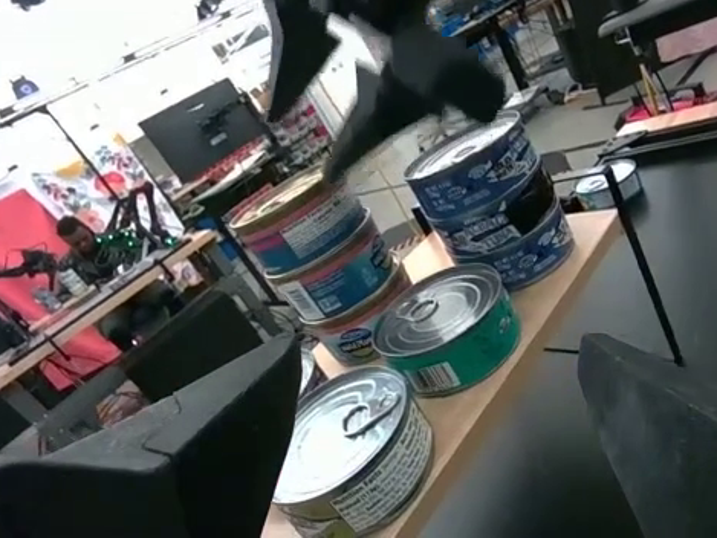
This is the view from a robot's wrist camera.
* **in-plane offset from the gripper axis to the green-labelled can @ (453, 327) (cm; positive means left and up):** (-2.0, -6.7)
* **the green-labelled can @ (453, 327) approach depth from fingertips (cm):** 14.4
